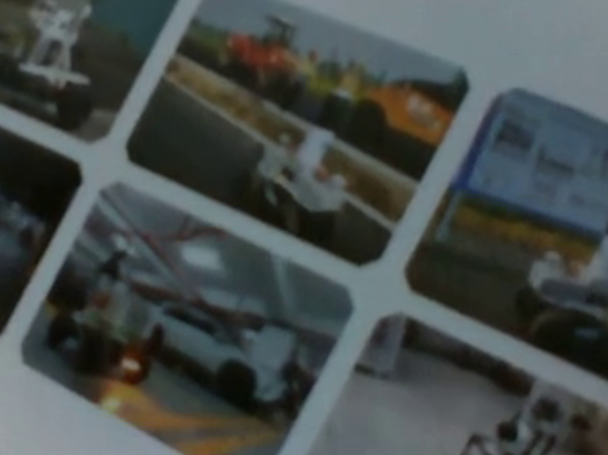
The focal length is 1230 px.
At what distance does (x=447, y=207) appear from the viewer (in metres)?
0.159

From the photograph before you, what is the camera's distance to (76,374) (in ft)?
0.539

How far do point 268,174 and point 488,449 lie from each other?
1.82 inches

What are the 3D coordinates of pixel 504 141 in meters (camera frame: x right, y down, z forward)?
(0.025, -0.011, 0.160)

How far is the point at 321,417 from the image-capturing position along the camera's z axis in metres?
0.155

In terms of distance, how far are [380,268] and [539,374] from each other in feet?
0.078

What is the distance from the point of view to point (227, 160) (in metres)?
0.167

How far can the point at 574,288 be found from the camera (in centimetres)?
15.2

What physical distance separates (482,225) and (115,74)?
57 mm

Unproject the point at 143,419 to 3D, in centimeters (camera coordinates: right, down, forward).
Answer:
(-2.1, 2.5, 16.0)

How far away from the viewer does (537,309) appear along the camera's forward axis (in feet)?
0.500

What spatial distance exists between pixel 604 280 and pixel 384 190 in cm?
3.0

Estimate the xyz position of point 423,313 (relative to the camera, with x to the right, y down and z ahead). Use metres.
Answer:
(0.015, 0.011, 0.155)

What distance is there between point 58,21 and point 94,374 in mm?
55

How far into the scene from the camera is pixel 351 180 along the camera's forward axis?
163 millimetres

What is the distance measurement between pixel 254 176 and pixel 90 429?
0.040 metres

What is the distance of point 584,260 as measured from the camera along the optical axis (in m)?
0.153

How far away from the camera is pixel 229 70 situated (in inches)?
6.77
